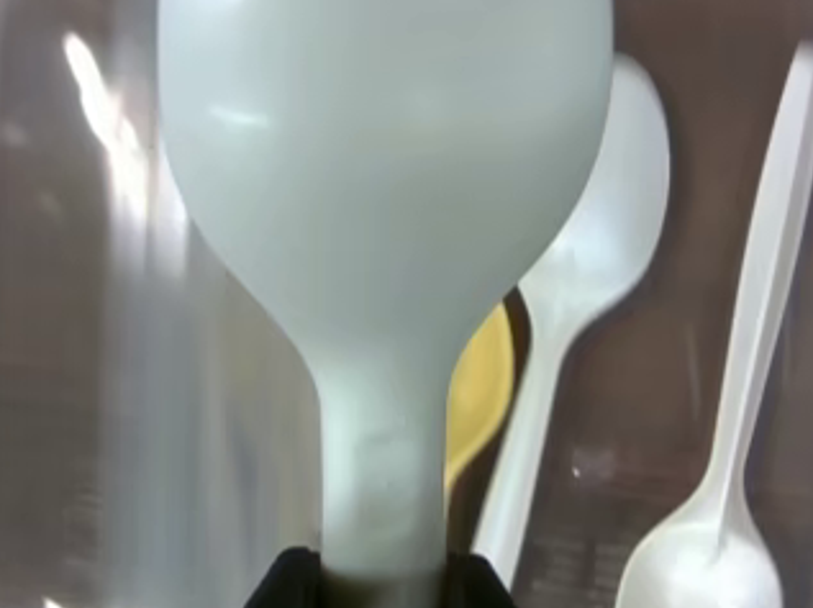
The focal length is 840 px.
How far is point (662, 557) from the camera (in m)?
0.201
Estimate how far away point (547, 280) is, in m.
0.206
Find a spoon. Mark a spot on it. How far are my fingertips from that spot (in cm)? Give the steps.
Where the fingertips would meet: at (380, 590), depth ≈ 9.5 cm
Spoon: at (586, 273), depth ≈ 20.4 cm
Ahead = object depth − fingertip depth = 20.4 − 9.5 = 10.9 cm
Right of the fingertips ≈ 5.0 cm
Down from the fingertips ≈ -3.8 cm
Distance = √(ahead² + right² + down²) = √(10.9² + 5.0² + (-3.8)²) = 12.6 cm
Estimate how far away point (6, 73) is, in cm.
25.3
